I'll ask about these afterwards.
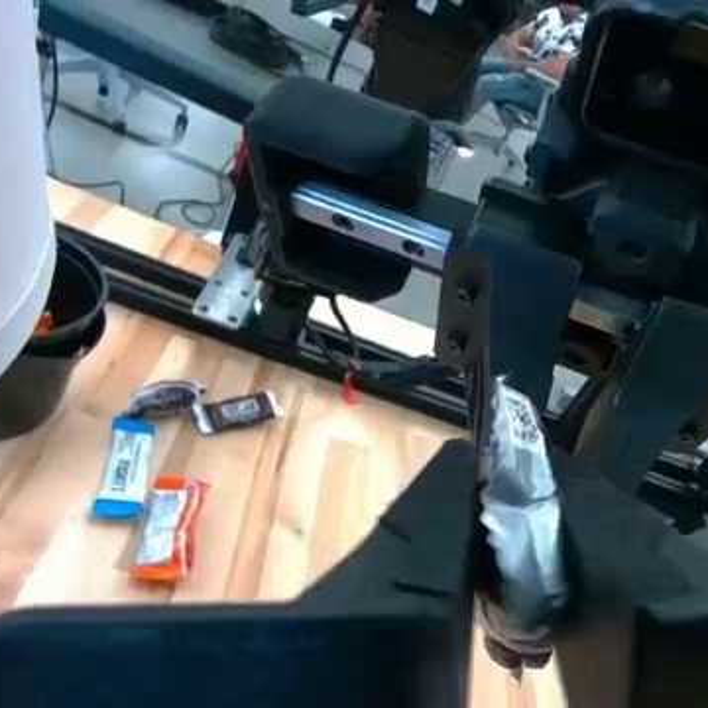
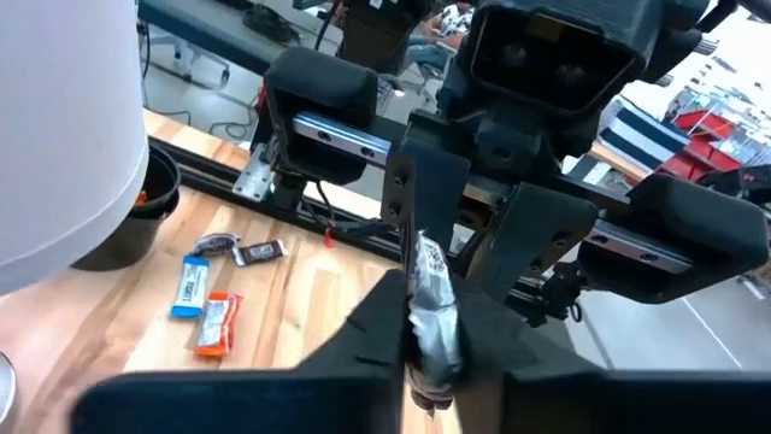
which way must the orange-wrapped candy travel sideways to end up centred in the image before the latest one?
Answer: right
